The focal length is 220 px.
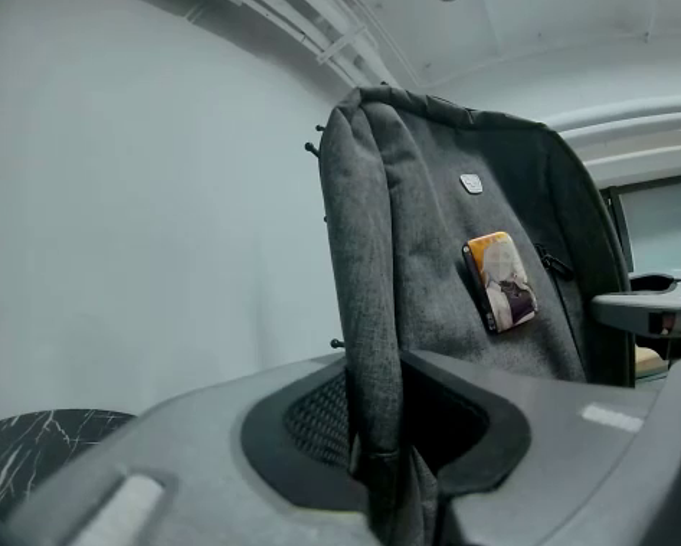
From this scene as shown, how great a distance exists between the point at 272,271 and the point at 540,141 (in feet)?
3.879

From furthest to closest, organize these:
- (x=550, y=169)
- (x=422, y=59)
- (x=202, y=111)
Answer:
(x=422, y=59) > (x=202, y=111) > (x=550, y=169)

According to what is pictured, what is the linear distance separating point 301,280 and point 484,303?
1224mm

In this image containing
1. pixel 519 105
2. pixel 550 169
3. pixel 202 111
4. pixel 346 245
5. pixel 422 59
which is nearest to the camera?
pixel 346 245

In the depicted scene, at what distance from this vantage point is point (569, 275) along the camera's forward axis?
130mm

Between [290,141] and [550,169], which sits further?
[290,141]

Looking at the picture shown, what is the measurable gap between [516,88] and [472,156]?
214.0 centimetres

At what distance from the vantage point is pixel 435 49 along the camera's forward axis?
1.287 m

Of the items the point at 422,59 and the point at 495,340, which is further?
the point at 422,59

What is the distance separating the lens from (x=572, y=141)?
749 millimetres

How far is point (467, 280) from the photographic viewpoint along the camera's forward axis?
126 mm

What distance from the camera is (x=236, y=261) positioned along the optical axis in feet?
3.386

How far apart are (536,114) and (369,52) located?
1.378 m

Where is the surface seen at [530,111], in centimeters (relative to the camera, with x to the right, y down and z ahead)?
(144.4, -124.9, 100.7)

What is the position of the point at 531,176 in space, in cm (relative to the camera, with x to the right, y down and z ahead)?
(18.4, -9.1, 14.7)

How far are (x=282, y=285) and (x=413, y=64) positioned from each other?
2.296 m

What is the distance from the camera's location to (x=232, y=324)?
100.0 centimetres

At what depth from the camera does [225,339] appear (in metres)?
0.968

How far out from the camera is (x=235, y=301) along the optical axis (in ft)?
3.342

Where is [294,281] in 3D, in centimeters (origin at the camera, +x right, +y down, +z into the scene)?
(-26.5, 5.1, 126.5)

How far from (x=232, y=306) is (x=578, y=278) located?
114.7cm

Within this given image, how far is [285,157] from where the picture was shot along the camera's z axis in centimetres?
123.7
